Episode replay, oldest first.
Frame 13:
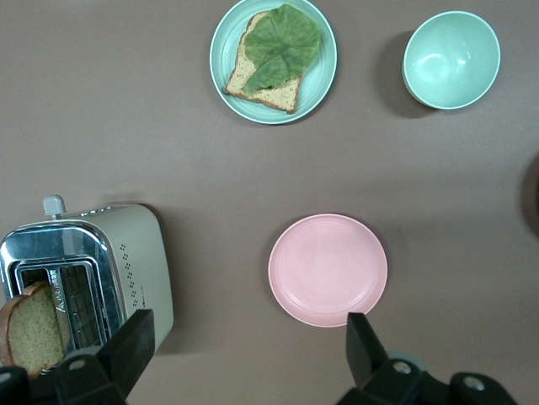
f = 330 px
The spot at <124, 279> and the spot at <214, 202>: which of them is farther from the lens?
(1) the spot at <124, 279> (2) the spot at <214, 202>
(2) the spot at <214, 202>
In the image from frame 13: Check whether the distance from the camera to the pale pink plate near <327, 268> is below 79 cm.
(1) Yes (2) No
(1) Yes
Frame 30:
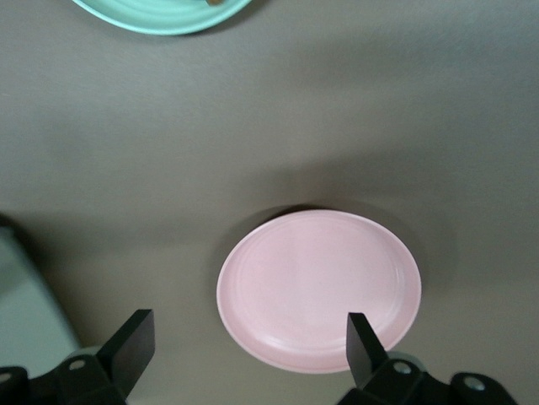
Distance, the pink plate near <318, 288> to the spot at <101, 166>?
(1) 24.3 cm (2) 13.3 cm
(1) 24.3 cm
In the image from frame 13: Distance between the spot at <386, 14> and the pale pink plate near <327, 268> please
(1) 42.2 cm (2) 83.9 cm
(1) 42.2 cm
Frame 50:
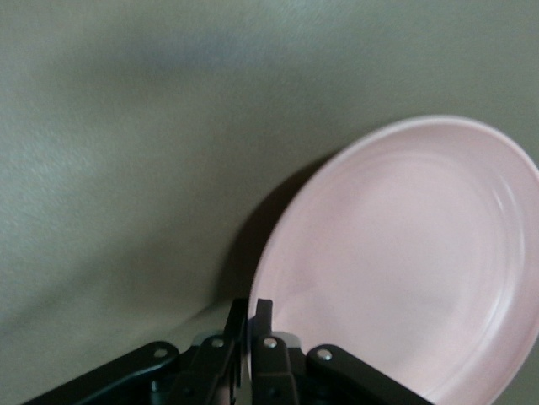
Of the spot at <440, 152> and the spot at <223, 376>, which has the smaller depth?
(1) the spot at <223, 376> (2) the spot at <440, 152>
(1) the spot at <223, 376>
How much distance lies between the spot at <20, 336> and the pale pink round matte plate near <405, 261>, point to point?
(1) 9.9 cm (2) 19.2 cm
(2) 19.2 cm
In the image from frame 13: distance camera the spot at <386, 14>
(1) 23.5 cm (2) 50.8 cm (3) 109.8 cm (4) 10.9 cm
(2) 50.8 cm
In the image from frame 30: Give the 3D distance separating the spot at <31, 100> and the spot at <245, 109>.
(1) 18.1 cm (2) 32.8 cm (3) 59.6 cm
(1) 18.1 cm
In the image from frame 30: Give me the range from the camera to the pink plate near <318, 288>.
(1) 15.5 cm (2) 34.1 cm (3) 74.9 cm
(2) 34.1 cm
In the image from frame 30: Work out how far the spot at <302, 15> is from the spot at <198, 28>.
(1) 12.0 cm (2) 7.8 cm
(2) 7.8 cm
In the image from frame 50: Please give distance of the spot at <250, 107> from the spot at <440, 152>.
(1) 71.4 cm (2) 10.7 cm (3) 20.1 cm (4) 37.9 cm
(2) 10.7 cm
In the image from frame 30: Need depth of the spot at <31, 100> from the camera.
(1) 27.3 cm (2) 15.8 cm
(1) 27.3 cm
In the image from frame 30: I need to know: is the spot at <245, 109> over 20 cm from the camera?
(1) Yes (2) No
(1) Yes
